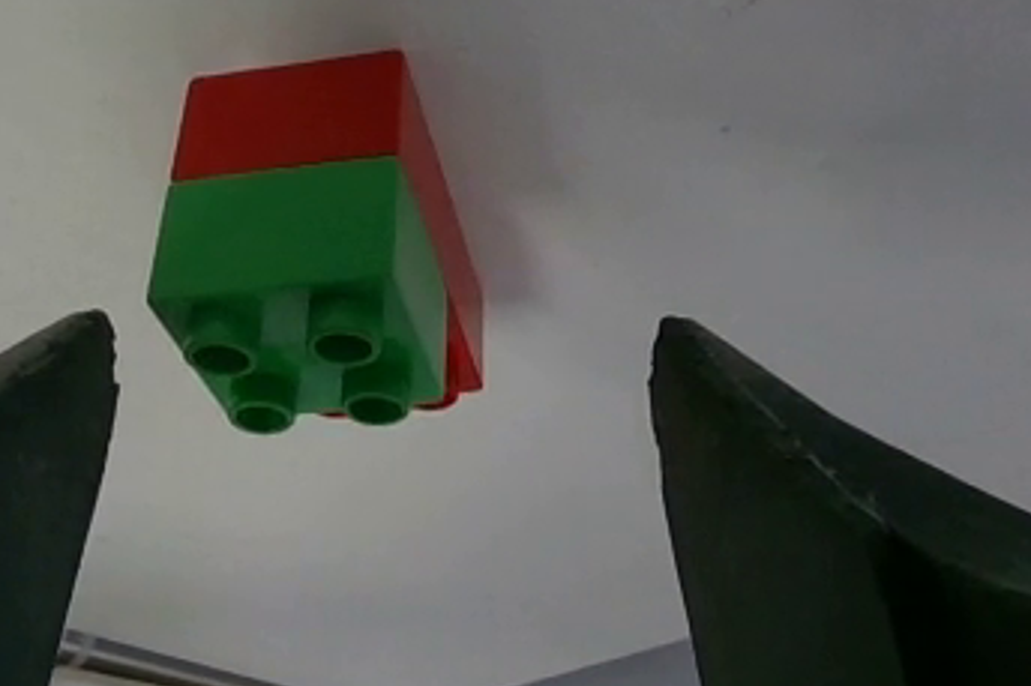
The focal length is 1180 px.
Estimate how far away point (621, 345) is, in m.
0.226
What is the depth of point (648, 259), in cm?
20.2
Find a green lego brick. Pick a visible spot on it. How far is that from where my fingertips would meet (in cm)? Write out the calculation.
Where the fingertips would meet: pixel (377, 338), depth ~ 14.9 cm
Green lego brick: pixel (298, 295), depth ~ 14.7 cm
Forward = object depth - fingertip depth = 14.7 - 14.9 = -0.2 cm
Right of the fingertips ~ -1.0 cm
Down from the fingertips ~ -0.6 cm
Distance = sqrt(forward**2 + right**2 + down**2) = sqrt((-0.2)**2 + (-1.0)**2 + (-0.6)**2) = 1.2 cm
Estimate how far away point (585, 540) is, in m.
0.302
